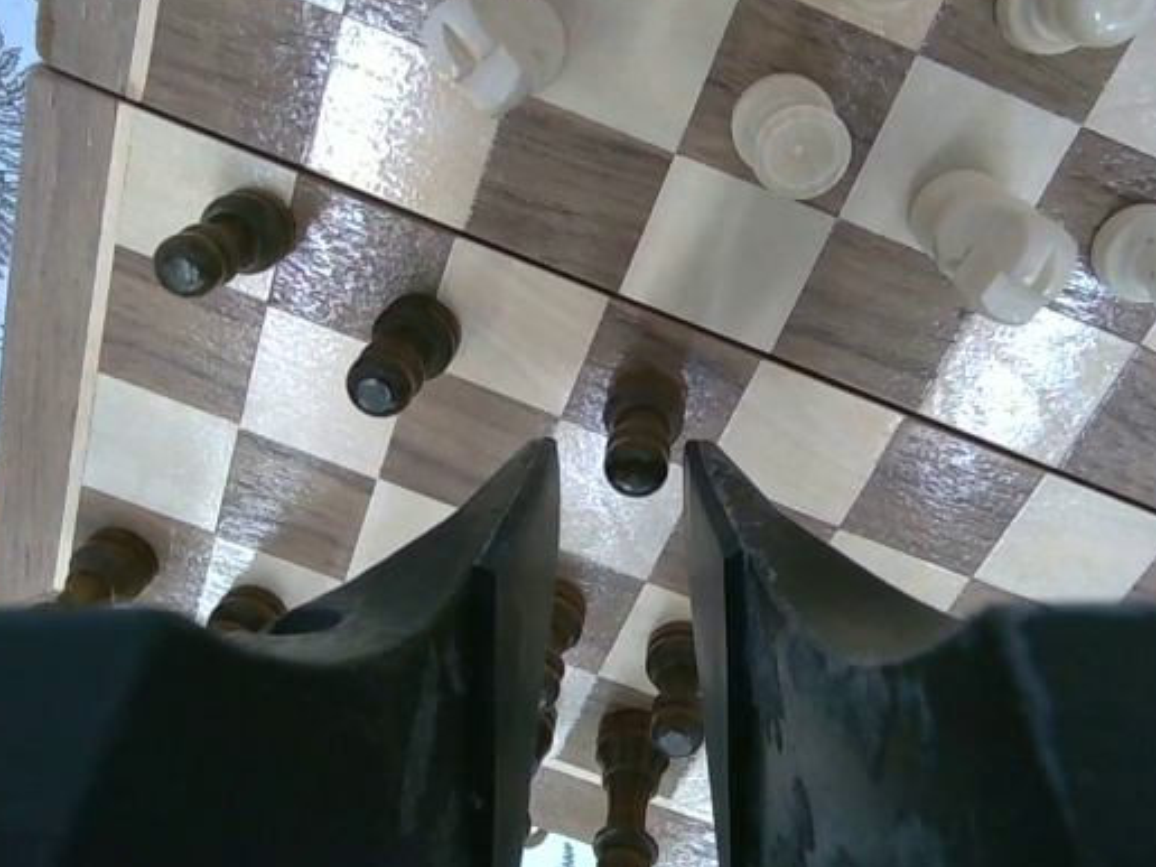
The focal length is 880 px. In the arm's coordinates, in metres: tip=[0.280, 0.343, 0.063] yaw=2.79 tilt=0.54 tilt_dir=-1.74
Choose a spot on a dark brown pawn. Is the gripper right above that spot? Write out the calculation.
Dark brown pawn: pixel (644, 408)
Where the gripper would land: (614, 466)
Error right in the picture: about 0.004 m
Error up in the picture: about 0.005 m
Picture right, in the arm's axes = (cos(yaw), sin(yaw)) = (cos(2.79), sin(2.79)) = (-0.939, 0.344)
Picture up, in the arm's axes = (-sin(yaw), cos(yaw)) = (-0.344, -0.939)
Move = error right * picture right + error up * picture up = 0.004 * (-0.939, 0.344) + 0.005 * (-0.344, -0.939) = (-0.005, -0.003) m
New position = tip + move = (0.280, 0.343) + (-0.005, -0.003) = (0.275, 0.340) m
Length of the move = sqrt((-0.005)^2 + (-0.003)^2) = 0.006 m
Lined up (within 0.02 m)? 0.006 < 0.02, so yes
